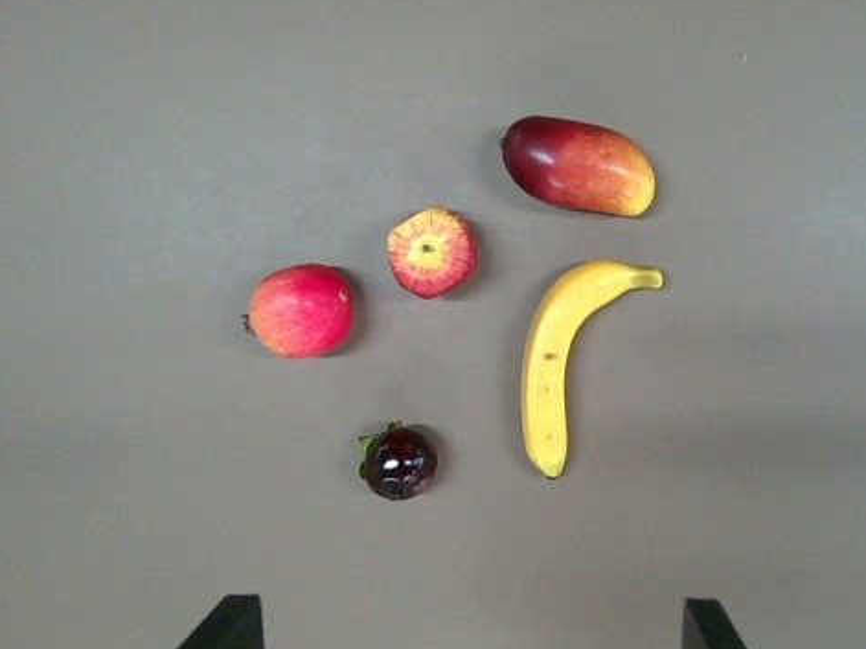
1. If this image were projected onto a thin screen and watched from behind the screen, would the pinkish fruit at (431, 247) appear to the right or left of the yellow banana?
Right.
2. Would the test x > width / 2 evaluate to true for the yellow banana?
Yes.
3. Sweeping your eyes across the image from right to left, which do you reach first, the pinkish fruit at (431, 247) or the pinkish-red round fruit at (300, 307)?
The pinkish fruit.
